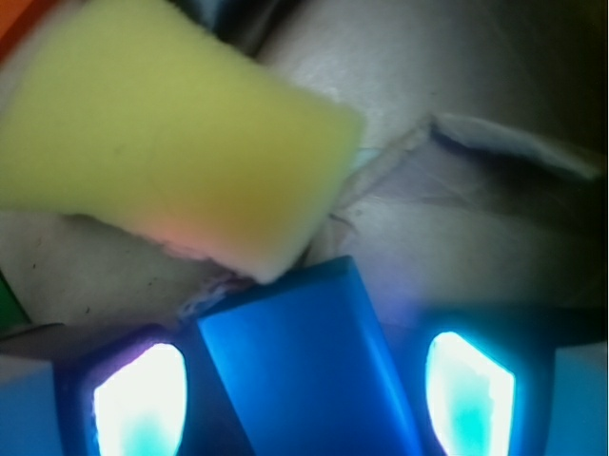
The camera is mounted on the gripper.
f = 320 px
Point to a yellow sponge, then give the depth in centimeters. If it isn't there, say "none".
column 171, row 132, 4.4 centimeters
